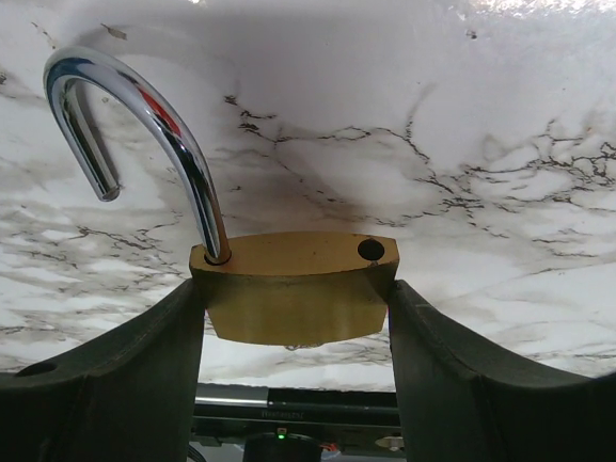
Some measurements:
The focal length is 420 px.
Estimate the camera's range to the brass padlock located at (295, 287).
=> approximately 129 mm
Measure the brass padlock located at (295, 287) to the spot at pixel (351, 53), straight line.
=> approximately 69 mm
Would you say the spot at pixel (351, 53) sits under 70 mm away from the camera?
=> no
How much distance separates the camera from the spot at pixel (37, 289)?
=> approximately 208 mm
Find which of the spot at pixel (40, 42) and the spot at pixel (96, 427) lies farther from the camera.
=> the spot at pixel (40, 42)
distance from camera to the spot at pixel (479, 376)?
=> approximately 64 mm
